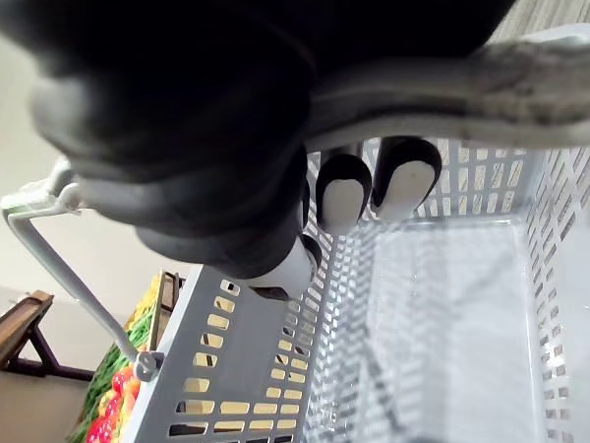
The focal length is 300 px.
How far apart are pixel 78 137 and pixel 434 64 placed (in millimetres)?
71

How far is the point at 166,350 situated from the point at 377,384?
0.701ft

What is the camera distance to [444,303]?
0.307 m

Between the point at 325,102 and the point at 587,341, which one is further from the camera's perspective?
the point at 587,341

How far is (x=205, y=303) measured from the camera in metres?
0.207

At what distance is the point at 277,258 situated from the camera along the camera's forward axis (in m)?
0.085

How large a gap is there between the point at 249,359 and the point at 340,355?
0.123 m

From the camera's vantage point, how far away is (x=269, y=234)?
7.3cm

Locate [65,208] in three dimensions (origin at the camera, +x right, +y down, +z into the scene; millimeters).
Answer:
(-116, -7, 146)

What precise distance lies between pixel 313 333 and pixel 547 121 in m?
0.303

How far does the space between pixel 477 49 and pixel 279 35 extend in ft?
0.146

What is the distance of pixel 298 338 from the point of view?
1.015ft

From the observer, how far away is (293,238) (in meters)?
0.084

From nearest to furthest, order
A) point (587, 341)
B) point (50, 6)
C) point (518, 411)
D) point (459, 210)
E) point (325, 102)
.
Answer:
1. point (50, 6)
2. point (325, 102)
3. point (587, 341)
4. point (518, 411)
5. point (459, 210)

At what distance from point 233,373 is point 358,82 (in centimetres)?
22.3

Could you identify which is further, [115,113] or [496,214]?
[496,214]

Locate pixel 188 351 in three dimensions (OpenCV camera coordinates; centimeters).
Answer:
(-7.0, 8.6, 19.0)

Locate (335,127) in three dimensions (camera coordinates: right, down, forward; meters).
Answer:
(0.010, -0.023, 0.076)

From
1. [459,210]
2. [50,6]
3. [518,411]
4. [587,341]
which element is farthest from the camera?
[459,210]

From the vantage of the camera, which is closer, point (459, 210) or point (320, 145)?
point (320, 145)

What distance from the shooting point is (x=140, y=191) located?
0.178ft

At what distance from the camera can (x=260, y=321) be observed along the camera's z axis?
0.254m

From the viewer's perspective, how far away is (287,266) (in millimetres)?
93
